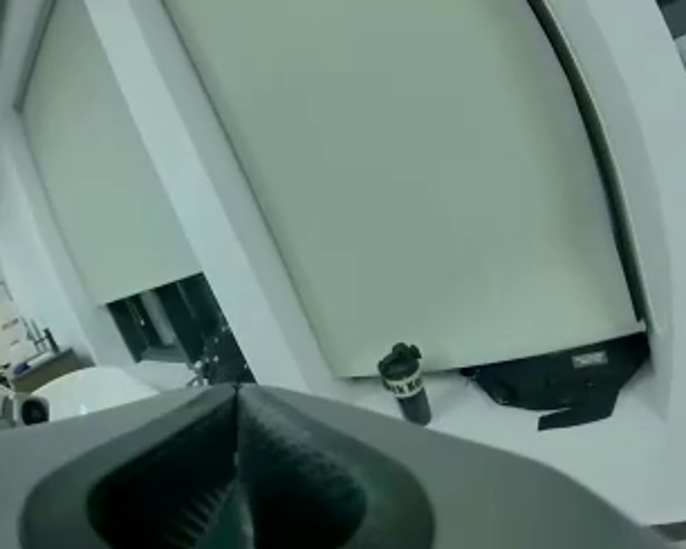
deeper object, the point at column 409, row 19 vs the point at column 124, row 146: the point at column 124, row 146
the point at column 144, row 30 z distance from camera: 61 cm
the point at column 142, row 245 depth estimate: 118 cm
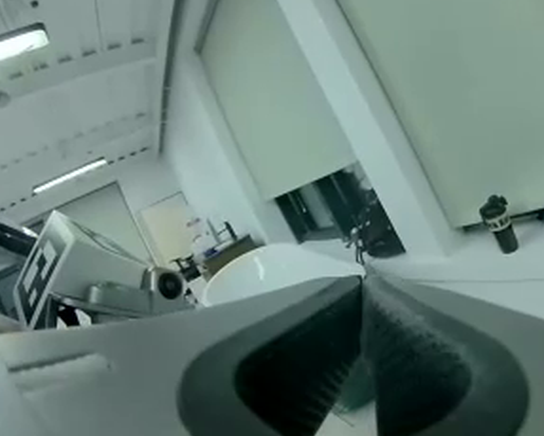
deeper object, the point at column 404, row 165 vs the point at column 491, row 122: the point at column 404, row 165
the point at column 243, row 207 z distance from camera: 253 cm
the point at column 292, row 230 depth estimate: 245 cm
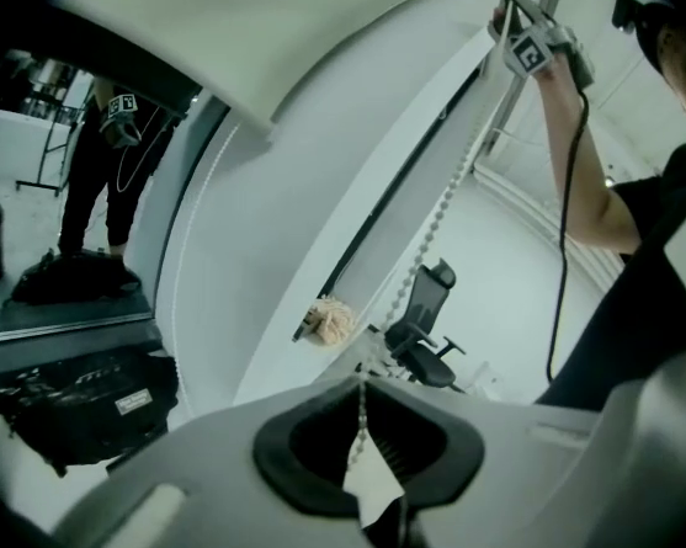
deeper object, the point at column 189, row 352 vs the point at column 245, row 180: the point at column 189, row 352
the point at column 488, row 164 z distance from camera: 159 cm
the point at column 294, row 360 depth estimate: 61 cm
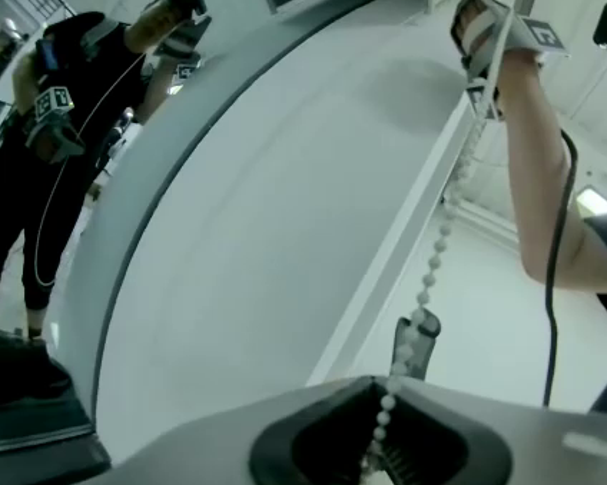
deeper object, the point at column 221, row 182 vs the point at column 507, row 345: the point at column 507, row 345
the point at column 309, row 120 z distance from camera: 26 cm
the point at column 277, row 298 depth estimate: 20 cm
